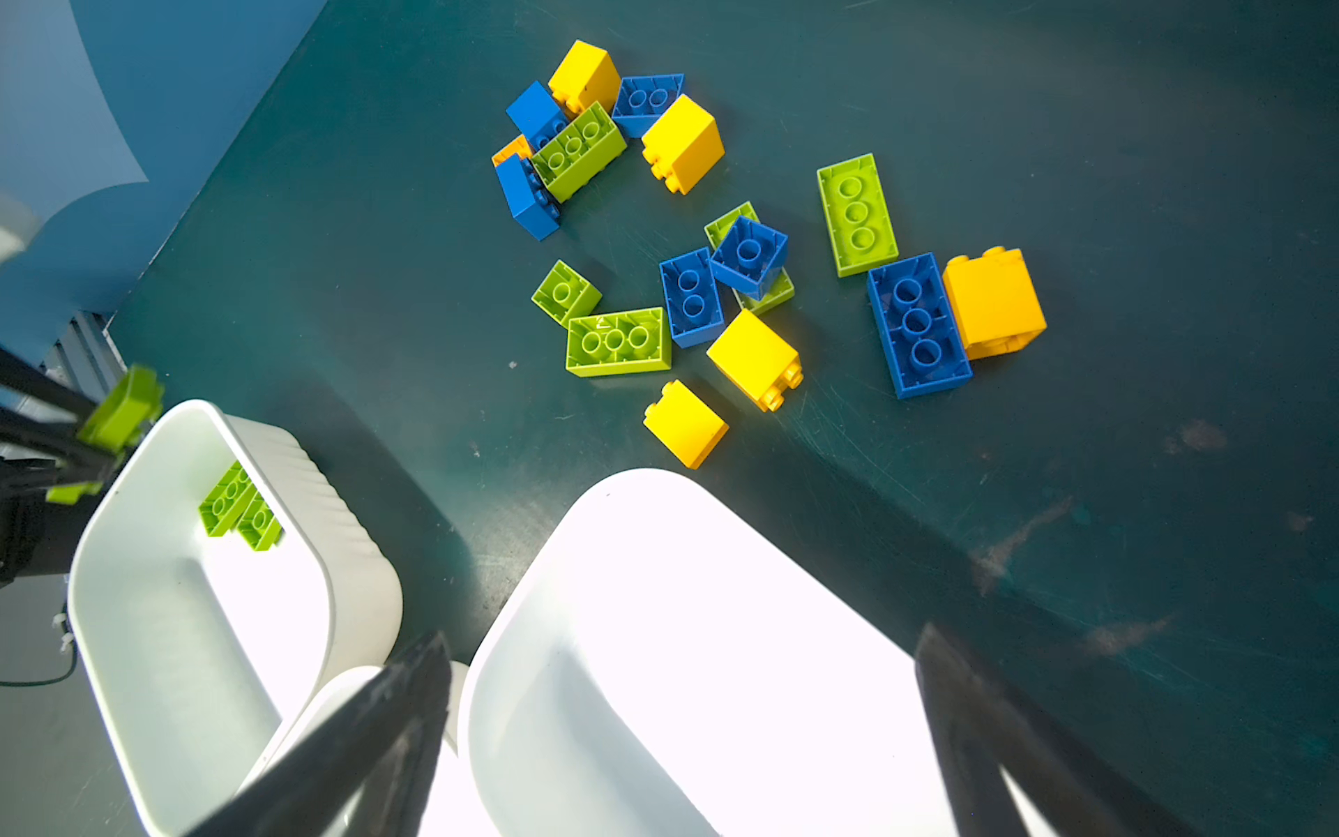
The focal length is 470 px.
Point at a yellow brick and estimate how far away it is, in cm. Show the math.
Position in the image: (755, 358)
Edge pixels: (736, 385), (779, 337)
Span in the image = √((779 − 736)² + (385 − 337)²) = 64 px
True span ≈ 3.3 cm
Distance = focal length × true span / span in the image = 470 × 3.3 / 64 = 24.2 cm
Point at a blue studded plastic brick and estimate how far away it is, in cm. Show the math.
Position in the image: (685, 274)
Edge pixels: (666, 303), (718, 292)
Span in the image = √((718 − 666)² + (303 − 292)²) = 53 px
True span ≈ 3.3 cm
Distance = focal length × true span / span in the image = 470 × 3.3 / 53 = 29.3 cm
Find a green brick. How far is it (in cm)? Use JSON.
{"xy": [848, 181], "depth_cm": 27.6}
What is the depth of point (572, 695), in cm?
25.8
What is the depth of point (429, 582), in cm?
31.5
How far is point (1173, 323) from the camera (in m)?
0.221
